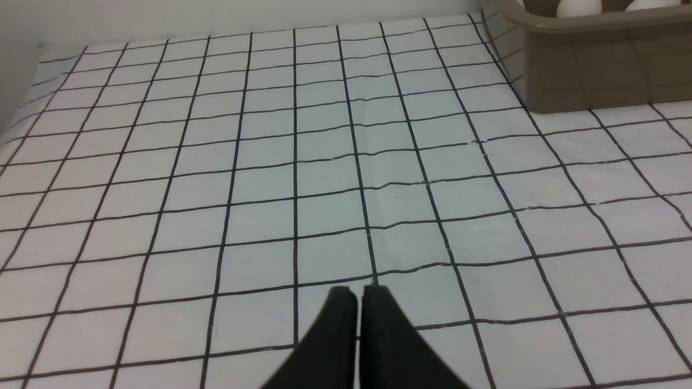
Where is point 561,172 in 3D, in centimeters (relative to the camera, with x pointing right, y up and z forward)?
(16.6, 2.2, 38.0)

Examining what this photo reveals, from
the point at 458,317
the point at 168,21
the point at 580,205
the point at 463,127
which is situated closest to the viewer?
the point at 458,317

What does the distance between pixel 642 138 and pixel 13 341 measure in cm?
48.0

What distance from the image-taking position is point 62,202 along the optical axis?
394mm

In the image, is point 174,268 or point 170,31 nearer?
point 174,268

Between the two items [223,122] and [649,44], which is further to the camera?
[223,122]

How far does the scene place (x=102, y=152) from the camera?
1.461ft

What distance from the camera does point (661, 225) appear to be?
12.98 inches

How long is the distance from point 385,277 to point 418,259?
0.082 ft

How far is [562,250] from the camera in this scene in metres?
0.319

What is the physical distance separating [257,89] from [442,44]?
0.217m

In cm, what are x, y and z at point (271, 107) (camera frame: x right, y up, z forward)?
(-7.6, 9.2, 48.5)

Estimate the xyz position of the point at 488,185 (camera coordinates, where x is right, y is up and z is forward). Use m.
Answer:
(0.107, 0.012, 0.372)

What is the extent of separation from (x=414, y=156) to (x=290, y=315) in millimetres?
177

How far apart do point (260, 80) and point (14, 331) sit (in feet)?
1.068

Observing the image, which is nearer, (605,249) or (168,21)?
(605,249)

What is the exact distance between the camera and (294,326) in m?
0.295

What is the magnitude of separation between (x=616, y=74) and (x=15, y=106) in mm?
604

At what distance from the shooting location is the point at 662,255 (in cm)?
31.1

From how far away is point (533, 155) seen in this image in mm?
396

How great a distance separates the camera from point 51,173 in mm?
425

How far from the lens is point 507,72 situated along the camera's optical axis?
1.572ft

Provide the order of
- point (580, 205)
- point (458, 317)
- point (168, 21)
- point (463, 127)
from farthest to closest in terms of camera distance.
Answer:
point (168, 21), point (463, 127), point (580, 205), point (458, 317)
